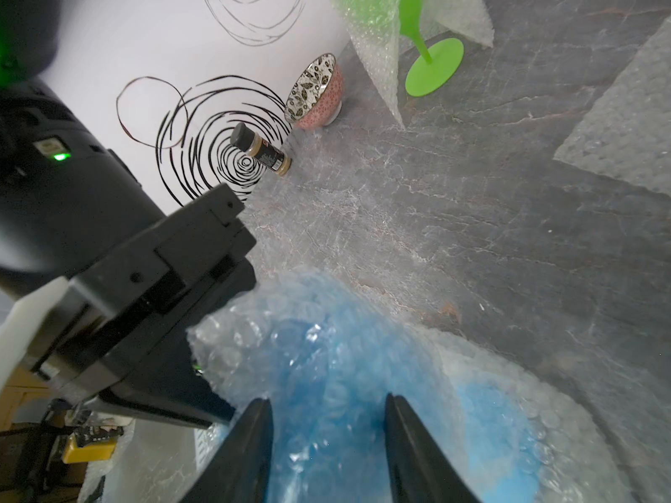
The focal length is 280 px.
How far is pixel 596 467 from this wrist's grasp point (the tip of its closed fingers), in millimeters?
174

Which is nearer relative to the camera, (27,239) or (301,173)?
(27,239)

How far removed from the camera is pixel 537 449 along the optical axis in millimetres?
177

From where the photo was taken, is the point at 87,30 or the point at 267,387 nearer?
the point at 267,387

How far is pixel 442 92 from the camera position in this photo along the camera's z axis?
0.334 meters

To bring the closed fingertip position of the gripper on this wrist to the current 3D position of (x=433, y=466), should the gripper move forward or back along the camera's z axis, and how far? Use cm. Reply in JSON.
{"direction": "back", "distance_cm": 3.0}

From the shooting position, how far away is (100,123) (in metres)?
0.500

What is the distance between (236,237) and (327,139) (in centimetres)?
39.8

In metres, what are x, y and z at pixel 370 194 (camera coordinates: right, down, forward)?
(0.044, -0.067, 0.357)

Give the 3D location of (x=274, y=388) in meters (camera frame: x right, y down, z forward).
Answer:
(-0.020, 0.042, 0.092)

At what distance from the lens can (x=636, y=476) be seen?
0.152 metres

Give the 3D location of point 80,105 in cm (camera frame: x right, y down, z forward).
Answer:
(-44.5, -23.7, 47.6)

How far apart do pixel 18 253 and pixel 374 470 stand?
0.438ft

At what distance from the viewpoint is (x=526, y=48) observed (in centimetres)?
27.8

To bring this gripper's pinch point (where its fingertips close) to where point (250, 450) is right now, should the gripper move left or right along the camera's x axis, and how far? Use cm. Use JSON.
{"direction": "left", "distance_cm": 2.0}

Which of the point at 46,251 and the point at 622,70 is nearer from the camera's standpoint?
the point at 46,251

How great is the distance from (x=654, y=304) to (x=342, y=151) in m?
0.358

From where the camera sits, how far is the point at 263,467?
0.084 m

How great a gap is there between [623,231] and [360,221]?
0.754 ft

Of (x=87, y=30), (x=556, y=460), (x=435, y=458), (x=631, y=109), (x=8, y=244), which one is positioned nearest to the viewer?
(x=435, y=458)

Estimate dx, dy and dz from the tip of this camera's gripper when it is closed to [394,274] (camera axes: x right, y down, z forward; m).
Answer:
(0.062, -0.028, 0.198)

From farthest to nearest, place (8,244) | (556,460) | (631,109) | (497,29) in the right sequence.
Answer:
(497,29) → (631,109) → (556,460) → (8,244)

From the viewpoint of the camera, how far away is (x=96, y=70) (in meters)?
0.463

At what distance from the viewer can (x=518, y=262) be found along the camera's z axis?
221 mm

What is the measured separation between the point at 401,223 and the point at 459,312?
109 millimetres

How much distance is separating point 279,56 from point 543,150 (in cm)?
52.3

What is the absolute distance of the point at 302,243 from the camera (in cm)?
42.0
